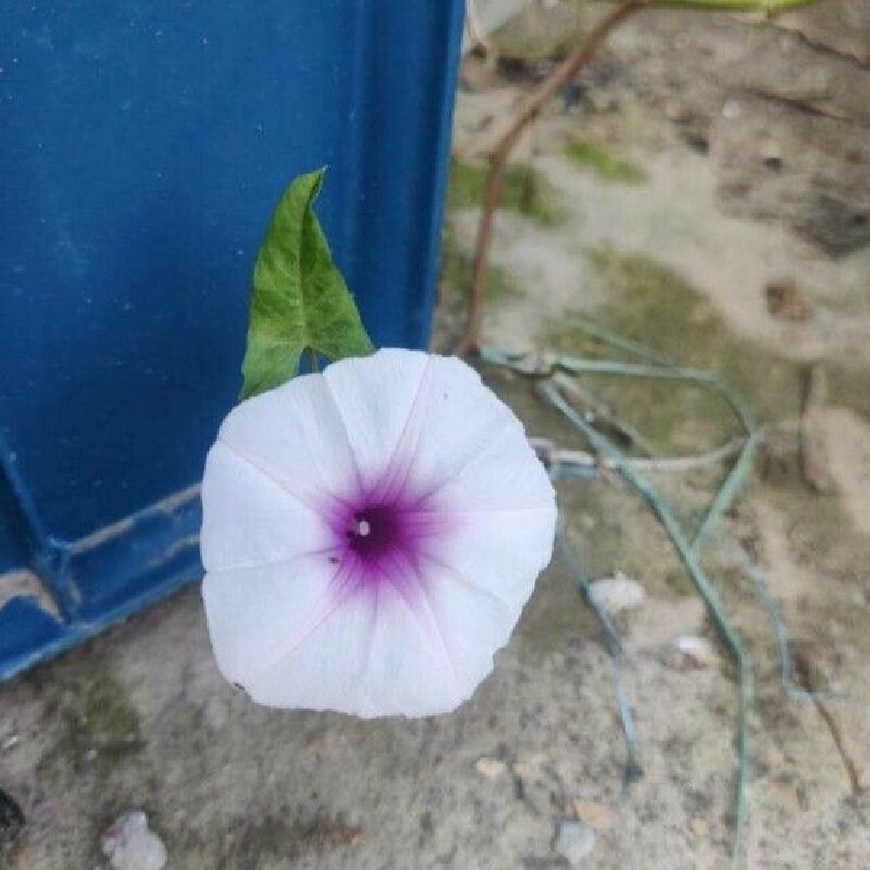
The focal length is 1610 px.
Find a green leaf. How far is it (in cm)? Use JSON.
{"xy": [299, 295], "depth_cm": 36.6}
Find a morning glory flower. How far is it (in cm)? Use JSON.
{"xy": [370, 535], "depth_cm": 35.8}
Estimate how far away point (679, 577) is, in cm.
47.9
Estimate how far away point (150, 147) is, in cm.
36.7
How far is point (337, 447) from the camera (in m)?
0.349
